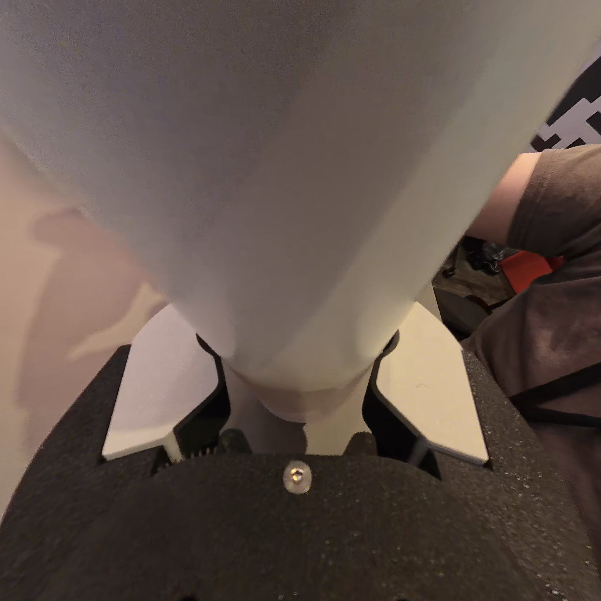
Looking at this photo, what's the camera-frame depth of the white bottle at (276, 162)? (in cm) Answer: Maybe 3.1 cm.
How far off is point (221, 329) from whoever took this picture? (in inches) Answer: Depth: 2.5 in.
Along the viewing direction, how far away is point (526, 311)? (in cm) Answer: Point (526, 311) sits about 31.9 cm away.
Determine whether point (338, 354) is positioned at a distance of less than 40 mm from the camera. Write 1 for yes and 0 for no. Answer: 0
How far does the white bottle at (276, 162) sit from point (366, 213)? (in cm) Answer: approx 1.4 cm
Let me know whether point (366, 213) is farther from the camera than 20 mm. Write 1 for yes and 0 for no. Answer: 1
